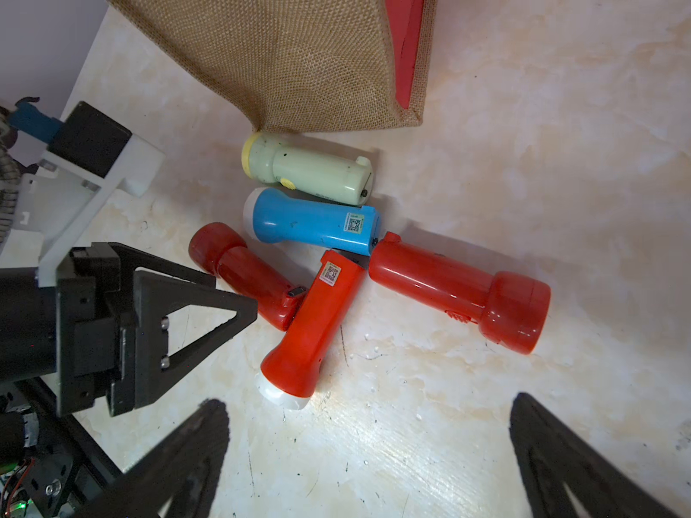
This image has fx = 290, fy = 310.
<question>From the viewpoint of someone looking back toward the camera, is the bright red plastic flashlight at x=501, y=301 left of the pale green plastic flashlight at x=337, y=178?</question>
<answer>Yes</answer>
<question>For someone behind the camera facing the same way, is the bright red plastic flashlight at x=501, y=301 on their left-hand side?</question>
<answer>No</answer>
